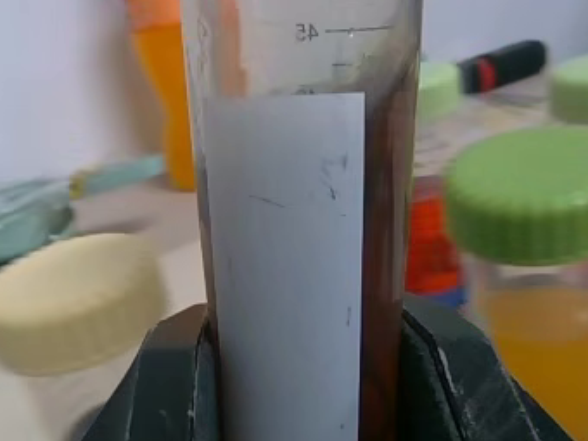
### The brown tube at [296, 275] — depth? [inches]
About 2.9 in.

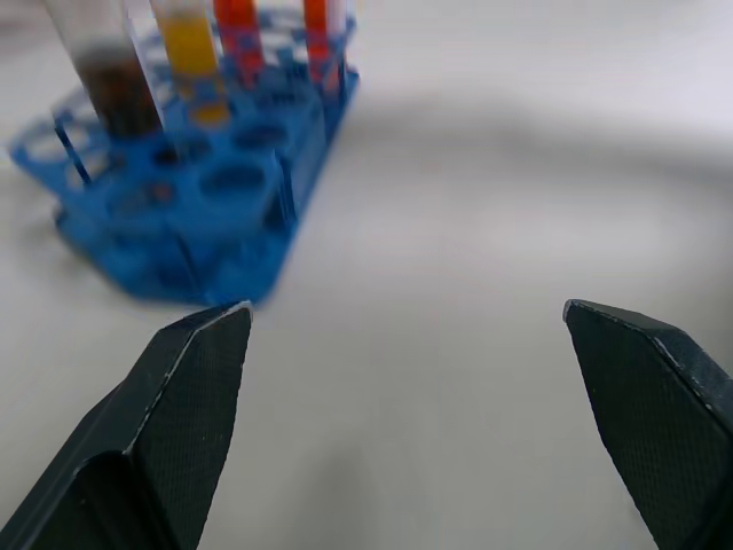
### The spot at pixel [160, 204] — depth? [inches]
About 7.6 in.

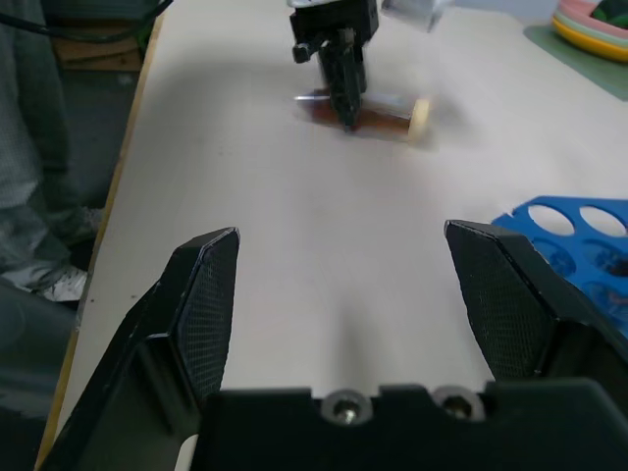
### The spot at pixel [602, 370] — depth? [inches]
About 2.3 in.

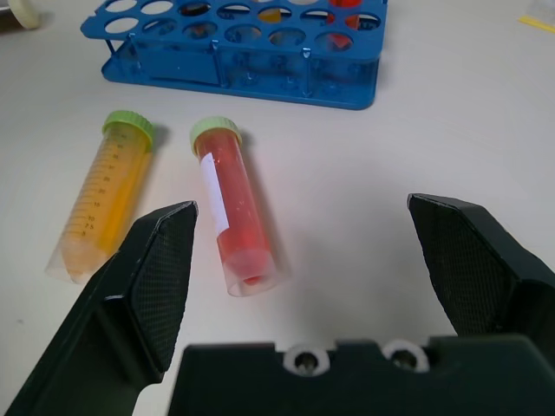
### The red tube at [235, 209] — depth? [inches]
About 8.0 in.

